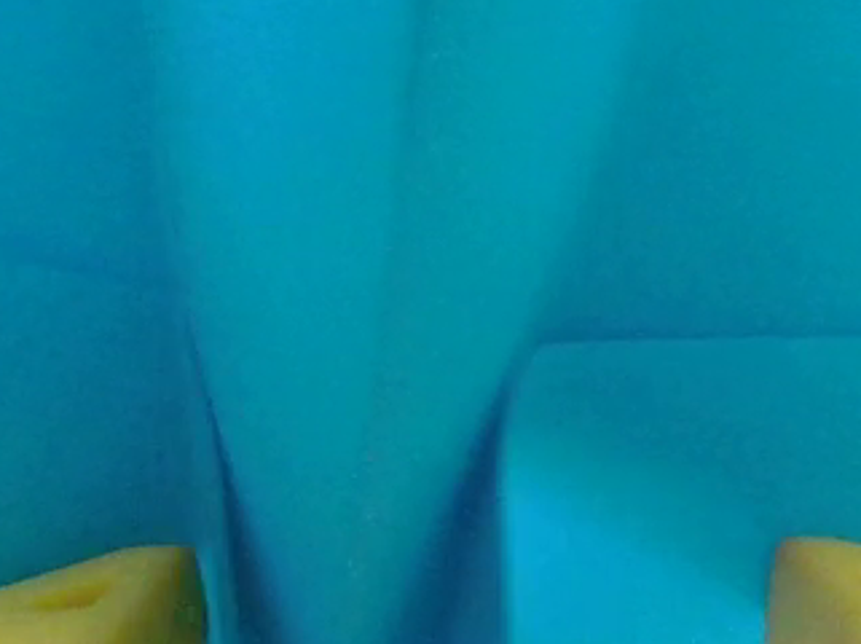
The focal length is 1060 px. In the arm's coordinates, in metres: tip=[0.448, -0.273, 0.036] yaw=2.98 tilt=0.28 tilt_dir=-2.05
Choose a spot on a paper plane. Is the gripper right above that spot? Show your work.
Paper plane: at (803, 44)
Going straight down, the gripper lands at: (476, 573)
Error right in the picture ≈ 0.031 m
Error up in the picture ≈ 0.049 m
Picture right, in the arm's axes = (cos(yaw), sin(yaw)) = (cos(2.98), sin(2.98)) = (-0.987, 0.161)
Picture up, in the arm's axes = (-sin(yaw), cos(yaw)) = (-0.161, -0.987)
Move = error right × picture right + error up × picture up = 0.031 × (-0.987, 0.161) + 0.049 × (-0.161, -0.987) = (-0.038, -0.043) m
Goal = tip + move = (0.448, -0.273) + (-0.038, -0.043) = (0.410, -0.316) m
Length of the move = √((-0.038)² + (-0.043)²) = 0.057 m
Lined up (within 0.02 m)? 0.057 ≥ 0.02, so no
